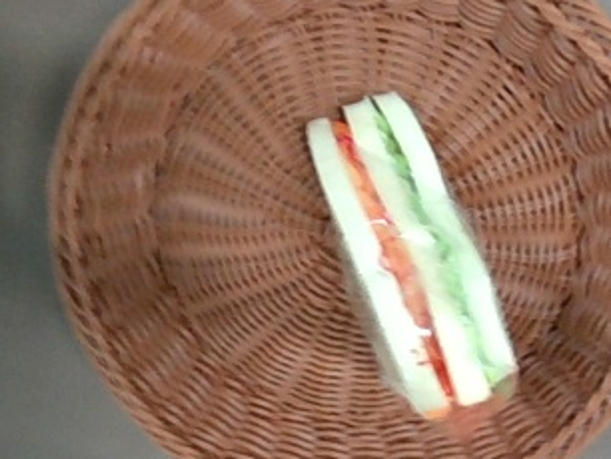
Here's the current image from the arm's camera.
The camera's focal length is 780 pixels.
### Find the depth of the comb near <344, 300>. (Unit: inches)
I can't spot any comb.

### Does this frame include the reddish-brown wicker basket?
yes

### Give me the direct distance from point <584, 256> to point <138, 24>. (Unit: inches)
about 9.2 inches

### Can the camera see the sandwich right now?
yes

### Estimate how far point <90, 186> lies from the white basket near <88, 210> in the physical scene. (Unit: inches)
The camera can't see the white basket from here.

